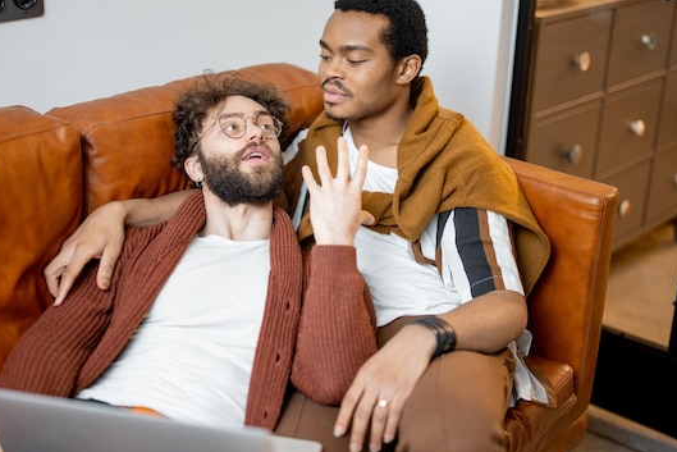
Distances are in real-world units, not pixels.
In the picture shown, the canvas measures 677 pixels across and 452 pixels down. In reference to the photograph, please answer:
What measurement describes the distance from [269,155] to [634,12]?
3.92 feet

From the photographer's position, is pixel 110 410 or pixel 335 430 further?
pixel 335 430

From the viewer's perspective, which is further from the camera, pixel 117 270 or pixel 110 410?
pixel 117 270

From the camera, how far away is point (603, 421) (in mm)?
2696

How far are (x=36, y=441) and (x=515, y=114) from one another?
1891 millimetres

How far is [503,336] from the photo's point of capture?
1.78 meters

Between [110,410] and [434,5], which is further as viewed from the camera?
[434,5]

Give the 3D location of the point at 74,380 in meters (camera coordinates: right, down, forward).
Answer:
(-0.47, 0.28, 1.69)

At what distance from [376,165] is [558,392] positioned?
623 millimetres

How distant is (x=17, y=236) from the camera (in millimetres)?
1760

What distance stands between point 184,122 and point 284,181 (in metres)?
0.29

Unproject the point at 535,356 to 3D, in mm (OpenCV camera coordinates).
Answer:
(443, 294, 2132)

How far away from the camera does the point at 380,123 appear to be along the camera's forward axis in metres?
2.10

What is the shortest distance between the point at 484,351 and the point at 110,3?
1.35m

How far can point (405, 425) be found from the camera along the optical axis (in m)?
1.60

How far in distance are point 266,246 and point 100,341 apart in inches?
15.0

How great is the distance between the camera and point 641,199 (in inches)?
109

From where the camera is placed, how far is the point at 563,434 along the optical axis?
2.13 metres

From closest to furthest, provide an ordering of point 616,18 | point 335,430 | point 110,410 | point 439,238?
point 110,410, point 335,430, point 439,238, point 616,18

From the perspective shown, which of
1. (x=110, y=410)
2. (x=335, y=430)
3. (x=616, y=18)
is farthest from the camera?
(x=616, y=18)

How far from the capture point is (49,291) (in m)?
1.85

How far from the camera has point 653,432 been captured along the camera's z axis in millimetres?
2653

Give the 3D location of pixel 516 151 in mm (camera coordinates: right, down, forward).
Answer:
(536, -224, 2854)
